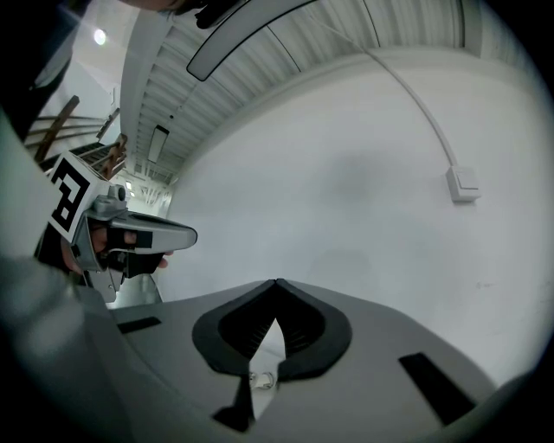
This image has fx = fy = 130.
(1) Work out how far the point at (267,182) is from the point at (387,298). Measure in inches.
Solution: I'd say 23.2 inches.
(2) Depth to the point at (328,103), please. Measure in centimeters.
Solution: It's 48.0 centimeters away.
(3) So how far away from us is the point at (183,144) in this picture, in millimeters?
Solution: About 1877 millimeters from the camera.
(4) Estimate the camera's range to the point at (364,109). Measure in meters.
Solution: I'd estimate 0.369 meters.
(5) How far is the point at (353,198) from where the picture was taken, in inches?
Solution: Depth: 13.7 inches.
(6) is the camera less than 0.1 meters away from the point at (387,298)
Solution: No
